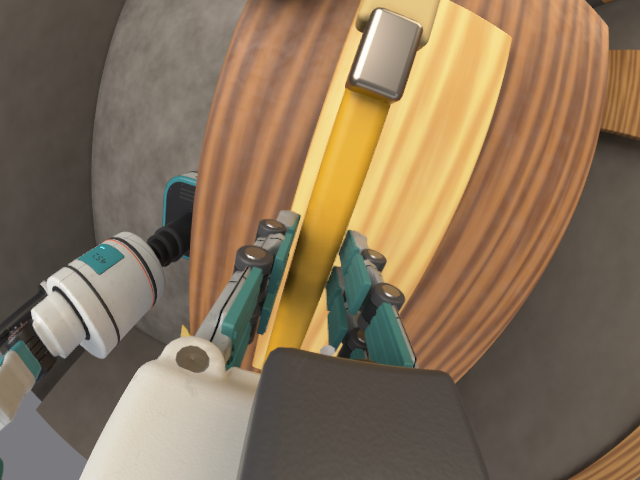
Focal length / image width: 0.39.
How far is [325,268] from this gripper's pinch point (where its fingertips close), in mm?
8

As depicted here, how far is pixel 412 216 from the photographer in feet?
1.347

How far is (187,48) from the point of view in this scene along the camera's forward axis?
961 millimetres

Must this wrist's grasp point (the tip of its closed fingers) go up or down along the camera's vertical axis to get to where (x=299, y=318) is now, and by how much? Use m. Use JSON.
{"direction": "down", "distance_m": 0.037}

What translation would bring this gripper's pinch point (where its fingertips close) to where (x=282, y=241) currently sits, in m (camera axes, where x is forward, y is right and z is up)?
(-0.034, -0.013, 0.016)

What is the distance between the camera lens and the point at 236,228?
0.490m

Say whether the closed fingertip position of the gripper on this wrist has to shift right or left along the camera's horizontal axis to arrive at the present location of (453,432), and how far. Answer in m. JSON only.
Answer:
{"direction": "right", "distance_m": 0.022}

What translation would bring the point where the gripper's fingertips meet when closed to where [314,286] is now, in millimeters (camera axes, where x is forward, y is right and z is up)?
(6, 1, -12)

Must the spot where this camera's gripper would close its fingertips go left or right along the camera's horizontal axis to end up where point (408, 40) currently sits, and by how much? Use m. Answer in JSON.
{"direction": "right", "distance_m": 0.047}

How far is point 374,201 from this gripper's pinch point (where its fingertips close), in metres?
0.289

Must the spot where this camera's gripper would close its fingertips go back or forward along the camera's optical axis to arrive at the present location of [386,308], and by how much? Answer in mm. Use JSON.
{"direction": "back", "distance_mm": 58}

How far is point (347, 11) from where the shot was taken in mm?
303

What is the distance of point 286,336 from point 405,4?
224 millimetres

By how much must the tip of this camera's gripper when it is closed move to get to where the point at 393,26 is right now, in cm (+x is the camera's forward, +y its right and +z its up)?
(-6.4, 3.9, 11.9)

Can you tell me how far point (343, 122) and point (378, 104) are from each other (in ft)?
0.068

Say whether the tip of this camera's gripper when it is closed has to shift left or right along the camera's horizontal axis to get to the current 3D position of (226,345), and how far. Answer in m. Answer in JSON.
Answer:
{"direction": "left", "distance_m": 0.021}

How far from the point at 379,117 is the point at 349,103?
17mm

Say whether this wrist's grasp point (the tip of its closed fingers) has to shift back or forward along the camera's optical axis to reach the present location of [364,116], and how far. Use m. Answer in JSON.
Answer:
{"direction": "back", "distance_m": 0.034}

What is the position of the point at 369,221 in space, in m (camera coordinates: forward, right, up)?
(0.423, 0.085, 0.032)

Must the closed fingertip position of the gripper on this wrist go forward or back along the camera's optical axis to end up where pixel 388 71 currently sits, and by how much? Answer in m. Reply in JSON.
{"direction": "back", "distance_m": 0.054}
